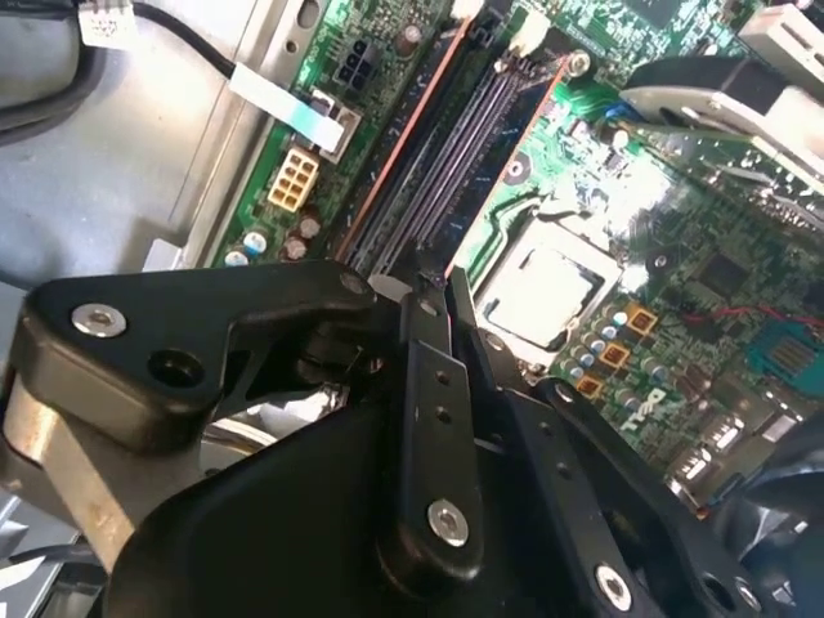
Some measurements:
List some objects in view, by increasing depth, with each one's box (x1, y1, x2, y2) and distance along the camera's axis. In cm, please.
1. black cable: [133, 3, 236, 79]; 15.1 cm
2. black cable: [0, 45, 107, 135]; 16.3 cm
3. green computer motherboard: [215, 0, 824, 480]; 21.1 cm

